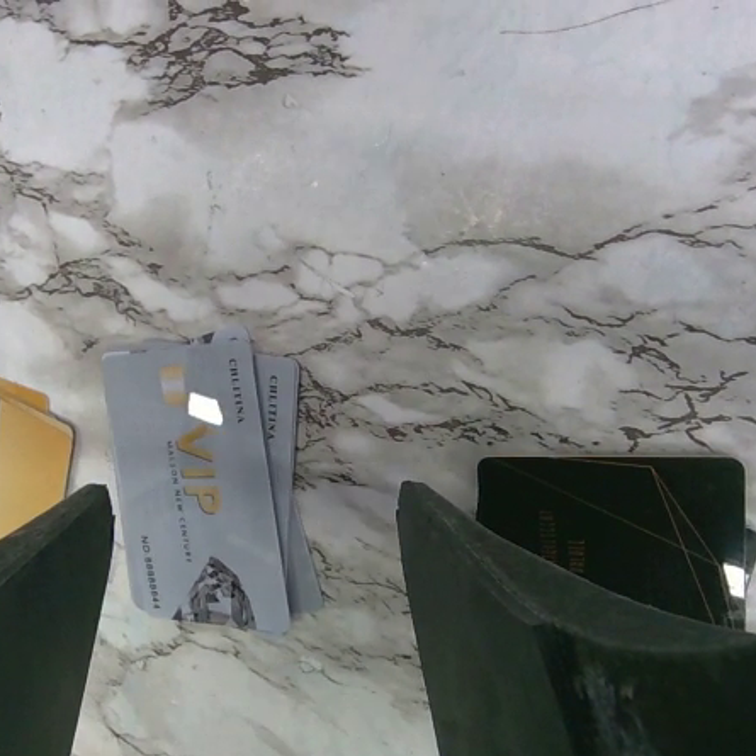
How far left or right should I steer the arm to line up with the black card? About 3.4 in right.
